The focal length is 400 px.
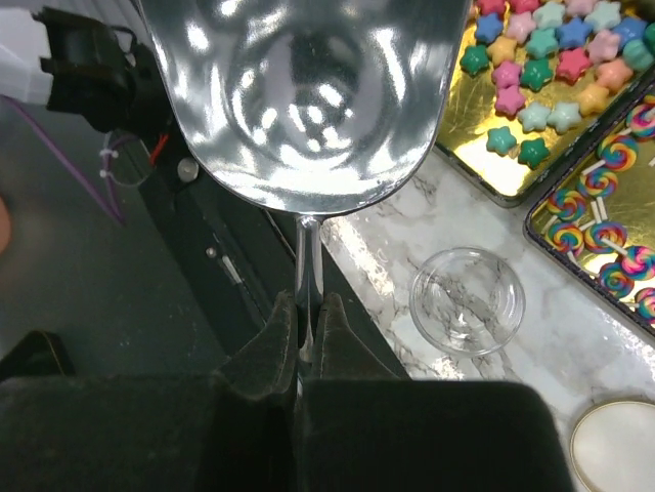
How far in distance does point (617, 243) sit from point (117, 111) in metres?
0.457

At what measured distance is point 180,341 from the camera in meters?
0.465

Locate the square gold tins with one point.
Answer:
(481,169)

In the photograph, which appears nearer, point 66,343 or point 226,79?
point 226,79

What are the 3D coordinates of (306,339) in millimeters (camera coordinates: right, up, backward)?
(-6, -23, -100)

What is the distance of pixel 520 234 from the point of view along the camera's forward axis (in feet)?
1.099

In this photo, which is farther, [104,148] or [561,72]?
[104,148]

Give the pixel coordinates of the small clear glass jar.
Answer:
[468,300]

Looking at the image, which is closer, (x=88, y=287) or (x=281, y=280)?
(x=281, y=280)

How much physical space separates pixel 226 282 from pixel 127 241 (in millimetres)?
163

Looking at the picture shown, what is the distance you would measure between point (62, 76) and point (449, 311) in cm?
39.0

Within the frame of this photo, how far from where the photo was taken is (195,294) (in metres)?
0.459

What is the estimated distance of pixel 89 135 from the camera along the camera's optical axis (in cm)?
54.2

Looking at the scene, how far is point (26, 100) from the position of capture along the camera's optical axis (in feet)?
1.146

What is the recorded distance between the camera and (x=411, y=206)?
37.2cm

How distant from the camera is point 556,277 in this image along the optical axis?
324 mm

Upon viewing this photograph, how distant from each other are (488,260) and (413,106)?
260 mm

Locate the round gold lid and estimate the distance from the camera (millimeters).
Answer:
[614, 446], 303 millimeters

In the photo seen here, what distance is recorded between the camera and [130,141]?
51.5cm

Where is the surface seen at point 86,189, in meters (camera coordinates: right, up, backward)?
(-0.331, 0.080, -0.540)
